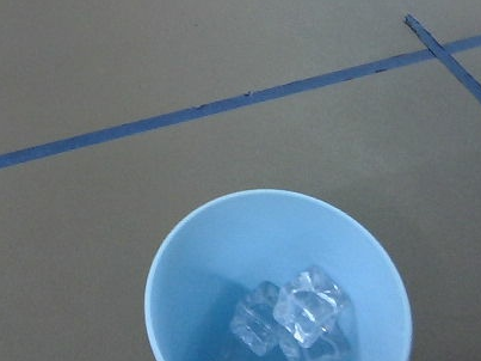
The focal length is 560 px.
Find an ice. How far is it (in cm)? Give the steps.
Position in the image: (309, 305)
Edges: (286, 328), (333, 282)
Size in pixels = sqrt((333 - 286)**2 + (328 - 282)**2) = 66 px
Physical size ~ 2.3 cm
Distance = focal length * physical size / size in pixels = 560 * 2.3 / 66 = 19.5 cm
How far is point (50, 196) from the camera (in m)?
0.292
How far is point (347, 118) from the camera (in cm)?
32.7
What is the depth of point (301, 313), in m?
0.197
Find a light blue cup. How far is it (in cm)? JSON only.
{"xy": [246, 239], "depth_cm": 19.8}
